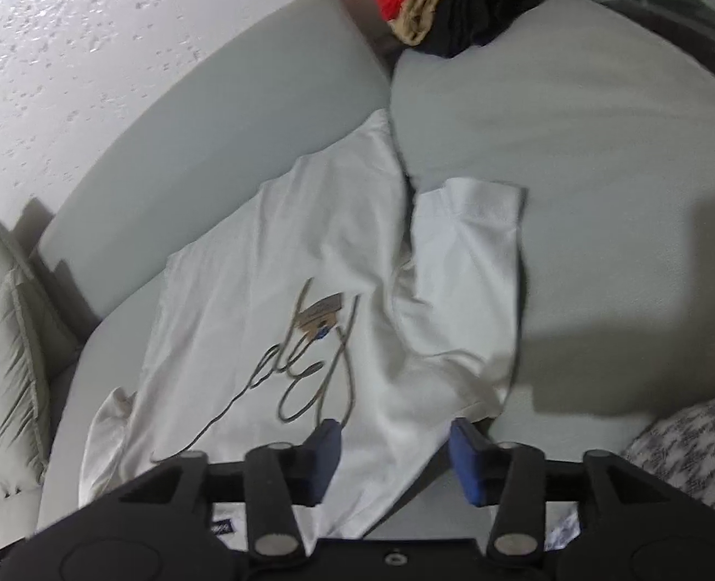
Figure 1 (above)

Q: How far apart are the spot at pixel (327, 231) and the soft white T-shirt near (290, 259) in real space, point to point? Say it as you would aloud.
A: five centimetres
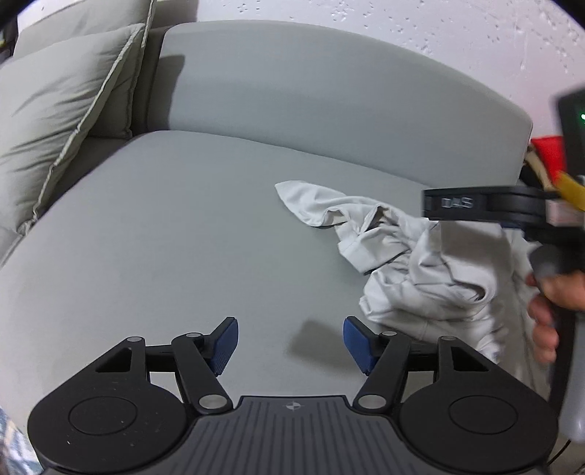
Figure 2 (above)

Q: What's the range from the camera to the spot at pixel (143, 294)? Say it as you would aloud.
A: thirty-one centimetres
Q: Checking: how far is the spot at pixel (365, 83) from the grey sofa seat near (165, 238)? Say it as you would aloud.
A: forty-seven centimetres
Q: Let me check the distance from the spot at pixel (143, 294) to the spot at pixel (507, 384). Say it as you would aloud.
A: thirty-seven centimetres
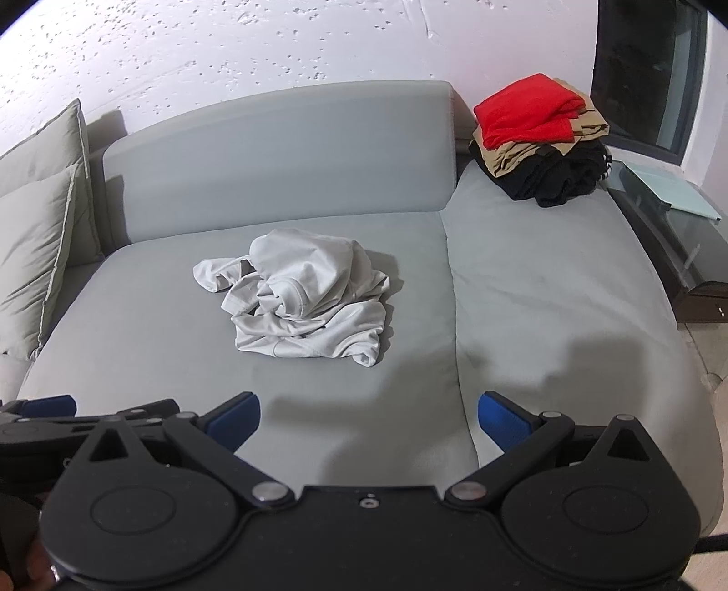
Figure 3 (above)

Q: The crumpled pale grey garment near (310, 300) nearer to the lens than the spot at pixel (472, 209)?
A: yes
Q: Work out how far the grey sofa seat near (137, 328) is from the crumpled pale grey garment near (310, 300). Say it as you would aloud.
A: thirty-six centimetres
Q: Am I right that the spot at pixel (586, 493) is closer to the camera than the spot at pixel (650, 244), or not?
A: yes
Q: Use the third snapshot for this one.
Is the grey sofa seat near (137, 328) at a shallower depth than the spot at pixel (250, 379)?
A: no
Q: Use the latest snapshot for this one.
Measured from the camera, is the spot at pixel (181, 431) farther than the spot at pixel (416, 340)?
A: no
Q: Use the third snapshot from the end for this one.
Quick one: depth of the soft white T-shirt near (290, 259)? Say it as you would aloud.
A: forty-six centimetres
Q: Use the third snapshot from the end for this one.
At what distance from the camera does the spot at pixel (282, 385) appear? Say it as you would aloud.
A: thirty-two centimetres
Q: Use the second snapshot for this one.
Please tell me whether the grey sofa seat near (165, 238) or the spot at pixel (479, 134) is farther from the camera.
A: the spot at pixel (479, 134)
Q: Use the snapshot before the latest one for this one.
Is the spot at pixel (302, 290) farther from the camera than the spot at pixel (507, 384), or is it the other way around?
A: the spot at pixel (302, 290)
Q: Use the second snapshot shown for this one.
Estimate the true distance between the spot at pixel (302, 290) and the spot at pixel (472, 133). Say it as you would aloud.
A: forty-eight centimetres
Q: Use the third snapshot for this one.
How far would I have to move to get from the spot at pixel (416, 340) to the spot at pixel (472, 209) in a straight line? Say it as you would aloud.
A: twenty-nine centimetres
